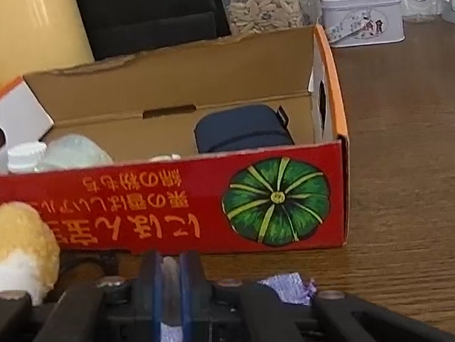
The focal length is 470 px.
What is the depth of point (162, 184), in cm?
25.6
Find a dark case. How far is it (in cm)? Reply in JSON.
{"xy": [241, 127], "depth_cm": 34.9}
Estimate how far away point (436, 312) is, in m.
0.195
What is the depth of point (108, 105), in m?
0.504
